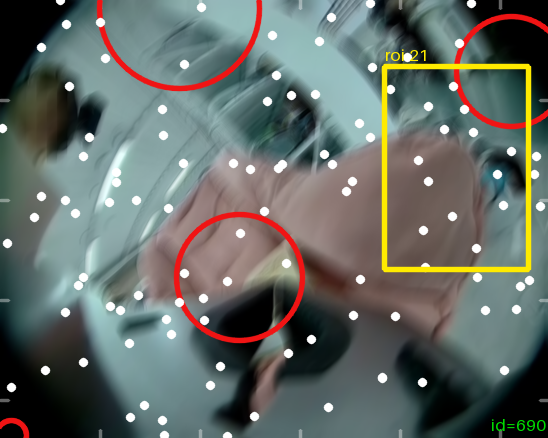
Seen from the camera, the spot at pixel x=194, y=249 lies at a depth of 0.467 m.
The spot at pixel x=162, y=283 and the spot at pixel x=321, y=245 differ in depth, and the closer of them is the spot at pixel x=321, y=245.
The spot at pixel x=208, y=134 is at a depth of 1.248 m.
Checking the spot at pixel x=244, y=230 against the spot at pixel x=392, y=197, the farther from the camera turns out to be the spot at pixel x=244, y=230.
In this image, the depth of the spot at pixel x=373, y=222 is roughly 0.111 m.
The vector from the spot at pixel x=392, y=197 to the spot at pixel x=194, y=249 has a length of 0.590 m.
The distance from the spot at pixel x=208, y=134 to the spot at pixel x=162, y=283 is 1.541 m.
